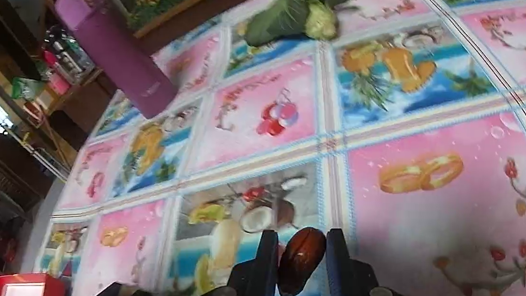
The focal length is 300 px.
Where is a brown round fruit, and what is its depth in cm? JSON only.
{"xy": [304, 252], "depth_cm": 11.4}
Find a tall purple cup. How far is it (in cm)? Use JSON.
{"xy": [91, 19], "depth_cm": 25.9}
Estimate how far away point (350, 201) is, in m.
0.179
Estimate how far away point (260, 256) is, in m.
0.100
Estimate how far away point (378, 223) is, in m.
0.163
